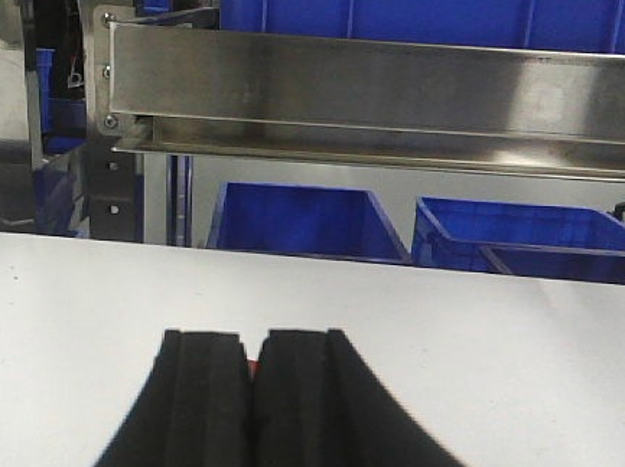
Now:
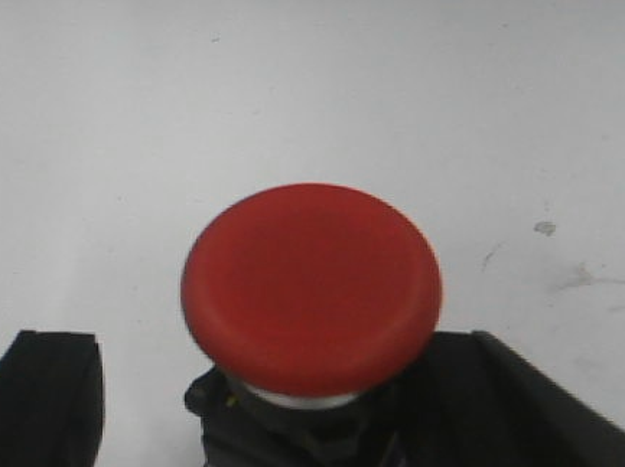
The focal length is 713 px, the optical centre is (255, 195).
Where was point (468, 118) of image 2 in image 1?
hidden
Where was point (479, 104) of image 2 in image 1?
hidden
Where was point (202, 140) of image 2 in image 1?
hidden
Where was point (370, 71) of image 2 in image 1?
[262, 319]
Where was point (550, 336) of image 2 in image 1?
hidden
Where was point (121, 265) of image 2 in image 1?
[136, 391]
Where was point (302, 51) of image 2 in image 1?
[230, 305]
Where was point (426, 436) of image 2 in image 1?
on the gripper
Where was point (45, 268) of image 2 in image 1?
[99, 390]
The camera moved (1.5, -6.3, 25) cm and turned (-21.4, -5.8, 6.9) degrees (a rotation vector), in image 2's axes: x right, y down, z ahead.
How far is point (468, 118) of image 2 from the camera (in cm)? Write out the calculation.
Same point in image 1: hidden, so can't triangulate
Depth by eye: about 22.6 cm
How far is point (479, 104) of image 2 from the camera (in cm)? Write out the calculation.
Same point in image 1: hidden, so can't triangulate
Depth by eye: about 22.9 cm
